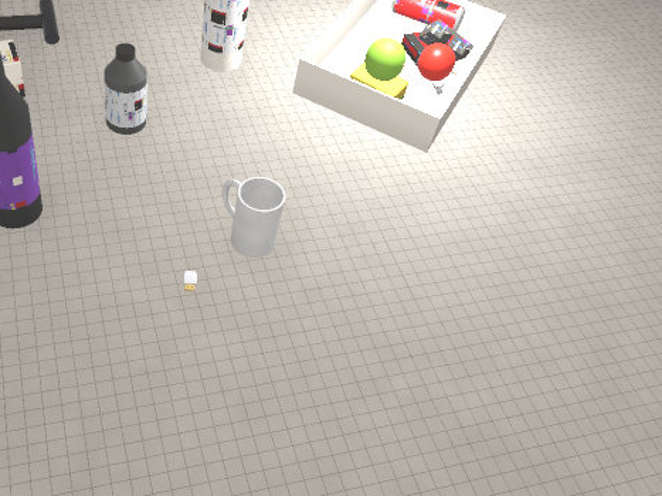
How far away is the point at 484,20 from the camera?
1.493m

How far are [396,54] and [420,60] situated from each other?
95mm

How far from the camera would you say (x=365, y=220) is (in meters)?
1.152

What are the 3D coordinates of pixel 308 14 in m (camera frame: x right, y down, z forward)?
(-0.047, -0.473, 1.489)

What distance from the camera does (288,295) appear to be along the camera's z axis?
1030 mm

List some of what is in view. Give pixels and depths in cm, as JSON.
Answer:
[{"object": "hammer", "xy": [0, 23], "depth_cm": 125.8}]

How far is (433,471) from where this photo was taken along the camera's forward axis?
0.909 metres

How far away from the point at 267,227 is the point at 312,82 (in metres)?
0.380

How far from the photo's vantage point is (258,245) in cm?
104.0

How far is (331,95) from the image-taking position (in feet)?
4.223

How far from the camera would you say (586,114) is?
1441 mm

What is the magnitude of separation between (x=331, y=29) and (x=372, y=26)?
0.185 metres

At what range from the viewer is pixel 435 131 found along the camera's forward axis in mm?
1253

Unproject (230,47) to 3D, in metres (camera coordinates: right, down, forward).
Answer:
(-0.178, -0.355, 1.284)
